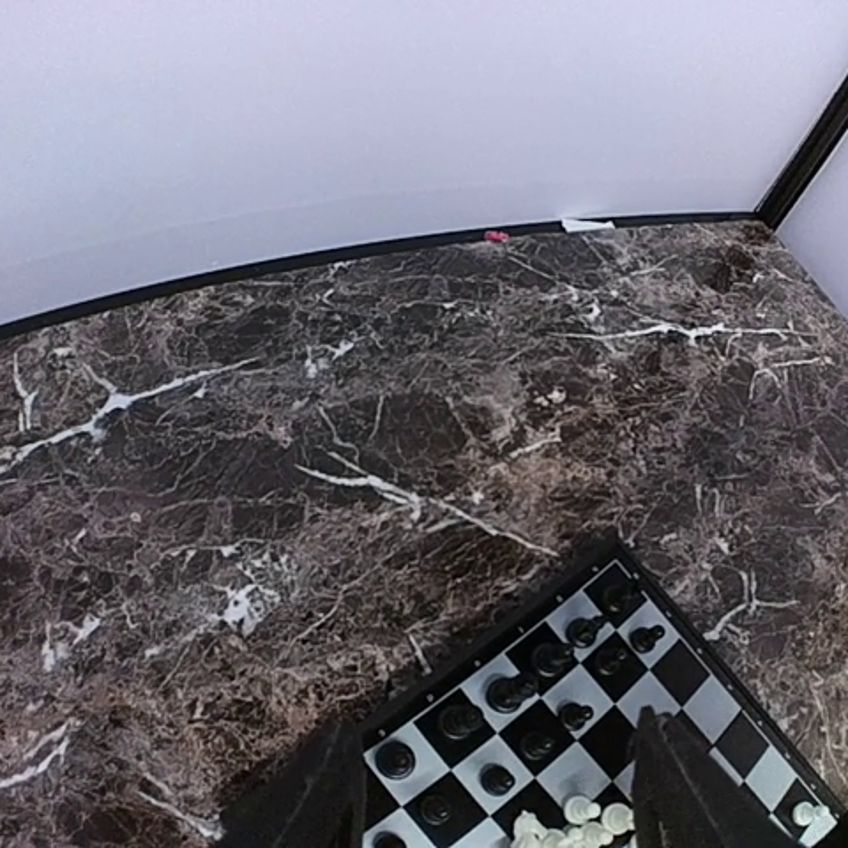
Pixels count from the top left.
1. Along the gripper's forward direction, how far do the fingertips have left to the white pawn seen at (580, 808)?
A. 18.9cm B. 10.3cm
B.
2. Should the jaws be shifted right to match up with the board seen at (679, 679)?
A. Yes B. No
A.
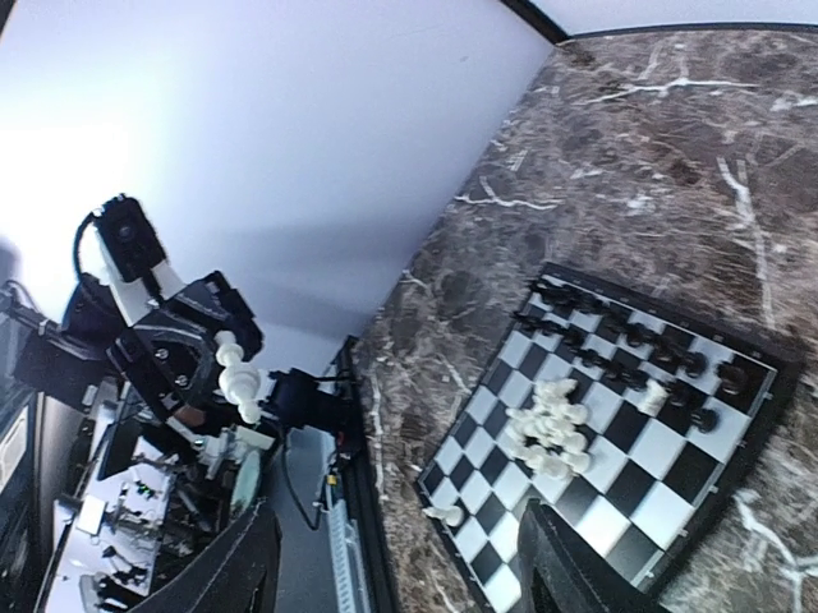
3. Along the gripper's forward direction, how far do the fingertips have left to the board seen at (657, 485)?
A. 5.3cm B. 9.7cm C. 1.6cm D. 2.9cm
B.
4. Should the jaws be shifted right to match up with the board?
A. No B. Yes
B.
